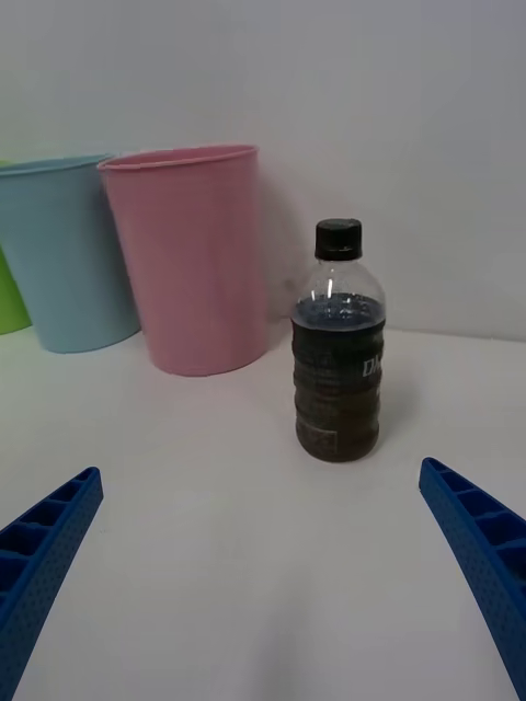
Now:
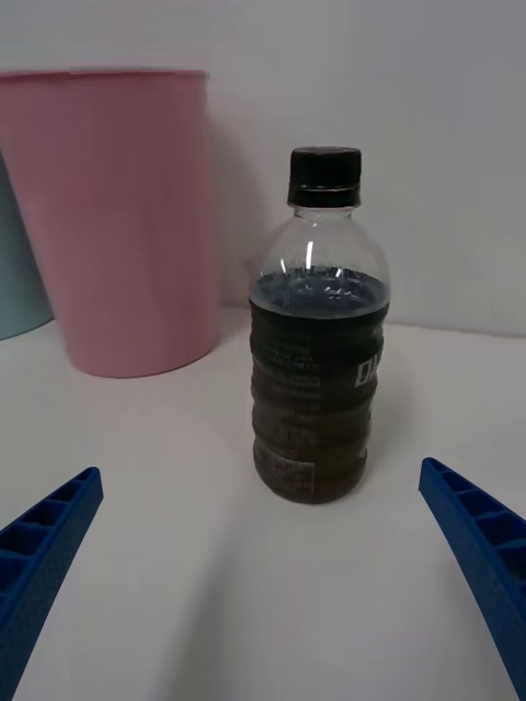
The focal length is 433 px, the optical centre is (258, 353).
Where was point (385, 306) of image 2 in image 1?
[382, 321]
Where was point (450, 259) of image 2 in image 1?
[457, 276]
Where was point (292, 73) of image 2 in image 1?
[322, 135]
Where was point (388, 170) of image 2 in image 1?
[402, 207]
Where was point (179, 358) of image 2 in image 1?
[236, 360]
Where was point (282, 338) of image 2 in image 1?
[312, 344]
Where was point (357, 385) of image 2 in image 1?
[364, 375]
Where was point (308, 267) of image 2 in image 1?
[329, 296]
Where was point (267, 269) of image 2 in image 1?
[302, 297]
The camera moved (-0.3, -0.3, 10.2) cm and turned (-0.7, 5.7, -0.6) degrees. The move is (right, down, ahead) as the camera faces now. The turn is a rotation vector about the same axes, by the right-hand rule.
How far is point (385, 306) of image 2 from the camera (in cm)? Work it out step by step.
Match in image 1: (382, 321)
Lens distortion: small
With the camera's turn undone = (382, 321) rotated by (0.7, -5.7, 0.6) degrees = (337, 318)
Disparity in x = 337 − 385 = -48 px
Pixels from centre = 337 − 258 = 79 px
Depth = (focal length × move right − pixels from centre × move ahead) ÷ disparity = (433 × (-0.3) − 79 × 10.2) ÷ (-48) = (-129.9 − 805.8) ÷ (-48) = -935.7 ÷ (-48) = 19.5 cm
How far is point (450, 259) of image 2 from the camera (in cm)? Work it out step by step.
Match in image 1: (457, 276)
Lens distortion: small
With the camera's turn undone = (457, 276) rotated by (0.7, -5.7, 0.6) degrees = (408, 275)
Disparity in x = 408 − 450 = -42 px
Pixels from centre = 408 − 258 = 150 px
Depth = (focal length × move right − pixels from centre × move ahead) ÷ disparity = (433 × (-0.3) − 150 × 10.2) ÷ (-42) = (-129.9 − 1530) ÷ (-42) = -1659.9 ÷ (-42) = 39.5 cm
